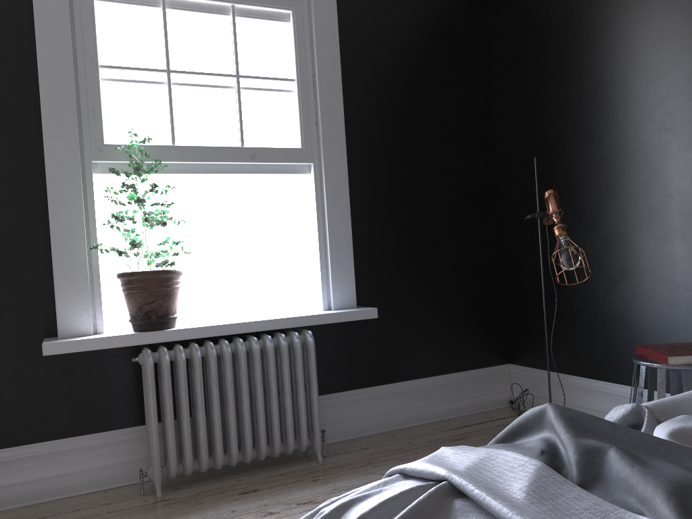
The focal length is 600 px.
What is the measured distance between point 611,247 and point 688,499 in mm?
2984

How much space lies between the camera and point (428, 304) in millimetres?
4494

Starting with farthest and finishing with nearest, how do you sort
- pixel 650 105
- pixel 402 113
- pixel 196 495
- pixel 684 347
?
pixel 402 113 → pixel 650 105 → pixel 196 495 → pixel 684 347

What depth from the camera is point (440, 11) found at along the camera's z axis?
15.0 ft

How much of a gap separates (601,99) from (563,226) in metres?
1.19

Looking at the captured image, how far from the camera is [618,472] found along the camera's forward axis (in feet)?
4.16

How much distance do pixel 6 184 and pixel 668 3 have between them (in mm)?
3846

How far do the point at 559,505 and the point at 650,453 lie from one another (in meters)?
0.28

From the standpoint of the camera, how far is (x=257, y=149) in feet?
12.6

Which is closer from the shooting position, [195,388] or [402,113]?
[195,388]

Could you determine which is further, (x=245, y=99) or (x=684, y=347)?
(x=245, y=99)

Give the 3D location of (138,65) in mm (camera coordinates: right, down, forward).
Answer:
(-1233, -1220, 3556)

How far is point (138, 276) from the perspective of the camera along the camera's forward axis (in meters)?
3.31

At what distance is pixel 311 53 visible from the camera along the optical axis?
4.02m

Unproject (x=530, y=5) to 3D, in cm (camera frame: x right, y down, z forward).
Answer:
(134, -193, 434)

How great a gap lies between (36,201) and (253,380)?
5.28 feet

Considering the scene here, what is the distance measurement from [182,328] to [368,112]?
79.9 inches

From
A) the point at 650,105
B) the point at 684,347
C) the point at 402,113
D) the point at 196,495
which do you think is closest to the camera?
the point at 684,347

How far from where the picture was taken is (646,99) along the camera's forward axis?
3542 mm

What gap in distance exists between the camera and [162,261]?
3360 mm

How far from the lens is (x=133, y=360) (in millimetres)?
3338

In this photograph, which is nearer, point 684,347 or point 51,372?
point 684,347

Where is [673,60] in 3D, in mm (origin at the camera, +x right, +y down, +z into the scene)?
(1843, -1188, 3373)
